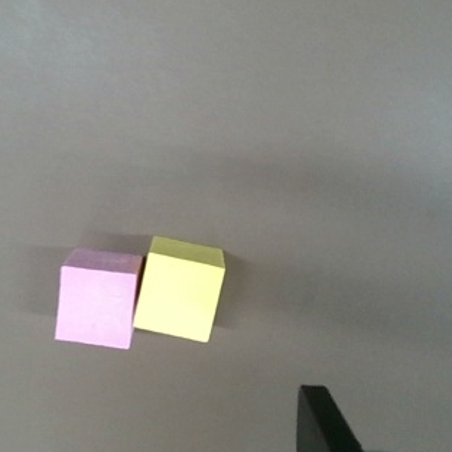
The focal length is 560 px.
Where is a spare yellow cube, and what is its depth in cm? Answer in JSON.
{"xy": [179, 288], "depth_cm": 43.2}
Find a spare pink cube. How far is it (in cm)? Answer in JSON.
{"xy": [100, 301], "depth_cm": 43.6}
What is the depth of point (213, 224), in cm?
48.2
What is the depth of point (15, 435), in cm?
52.4
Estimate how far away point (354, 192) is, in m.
0.473
